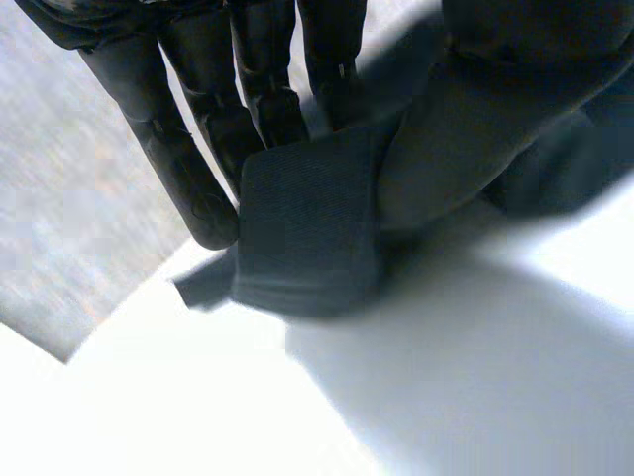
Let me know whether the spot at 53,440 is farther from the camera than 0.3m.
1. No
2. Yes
2
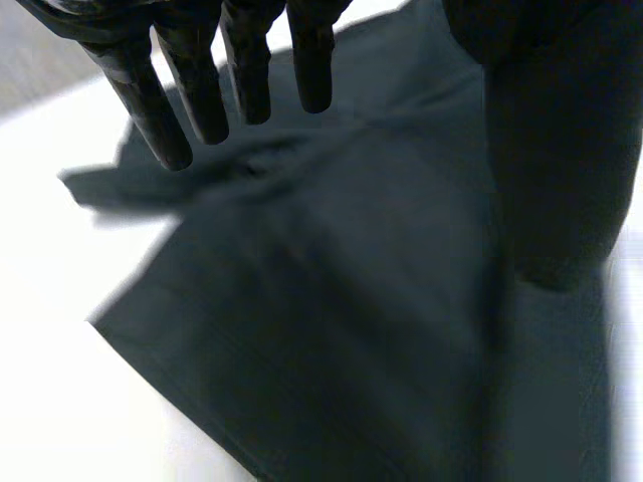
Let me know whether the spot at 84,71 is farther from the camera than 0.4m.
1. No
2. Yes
2
